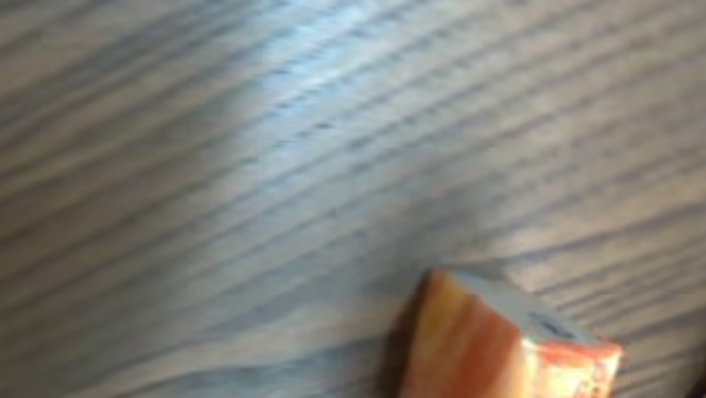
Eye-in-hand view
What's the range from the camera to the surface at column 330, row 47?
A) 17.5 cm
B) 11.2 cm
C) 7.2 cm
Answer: A
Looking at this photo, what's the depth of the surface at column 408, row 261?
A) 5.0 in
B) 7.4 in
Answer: B
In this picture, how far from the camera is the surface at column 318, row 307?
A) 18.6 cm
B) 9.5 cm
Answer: A
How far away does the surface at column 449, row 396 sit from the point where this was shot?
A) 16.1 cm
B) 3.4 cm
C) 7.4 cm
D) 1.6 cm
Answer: A
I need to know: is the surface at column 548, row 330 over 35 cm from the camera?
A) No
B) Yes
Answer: A
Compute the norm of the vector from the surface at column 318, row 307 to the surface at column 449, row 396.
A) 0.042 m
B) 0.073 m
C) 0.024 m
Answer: A
